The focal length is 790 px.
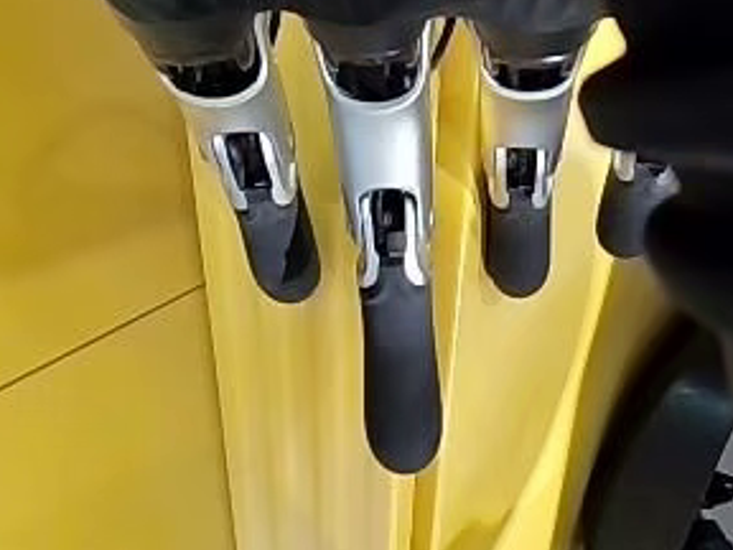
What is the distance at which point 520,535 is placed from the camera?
0.250m

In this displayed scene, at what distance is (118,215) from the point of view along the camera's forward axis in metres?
0.557

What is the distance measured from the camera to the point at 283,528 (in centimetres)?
18.7

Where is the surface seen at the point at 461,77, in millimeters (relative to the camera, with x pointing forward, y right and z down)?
(142, 17, -33)

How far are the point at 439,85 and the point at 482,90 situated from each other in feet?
0.034

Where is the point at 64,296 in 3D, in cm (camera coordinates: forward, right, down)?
(53.6, -19.3, 1.6)

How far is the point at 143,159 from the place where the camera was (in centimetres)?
56.3

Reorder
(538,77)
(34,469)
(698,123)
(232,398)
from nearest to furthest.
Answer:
(698,123) < (538,77) < (232,398) < (34,469)

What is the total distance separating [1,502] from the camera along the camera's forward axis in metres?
0.537

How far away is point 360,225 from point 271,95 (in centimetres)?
2.2

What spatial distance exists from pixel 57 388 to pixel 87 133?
16.8 cm

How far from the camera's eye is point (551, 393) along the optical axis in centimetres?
23.0

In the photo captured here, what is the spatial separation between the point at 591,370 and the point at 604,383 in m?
0.024

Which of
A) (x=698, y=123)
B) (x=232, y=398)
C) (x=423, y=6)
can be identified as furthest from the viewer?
(x=232, y=398)

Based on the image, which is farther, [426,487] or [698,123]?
[426,487]

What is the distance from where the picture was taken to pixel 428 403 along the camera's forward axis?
0.133m

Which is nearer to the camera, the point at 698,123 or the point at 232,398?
the point at 698,123

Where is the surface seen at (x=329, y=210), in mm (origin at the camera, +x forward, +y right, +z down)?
(144, -6, -11)

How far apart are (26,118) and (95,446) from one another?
0.779 feet

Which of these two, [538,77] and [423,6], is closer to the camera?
[423,6]

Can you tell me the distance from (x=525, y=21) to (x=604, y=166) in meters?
0.103

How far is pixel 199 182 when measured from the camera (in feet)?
0.486

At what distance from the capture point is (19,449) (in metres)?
0.539
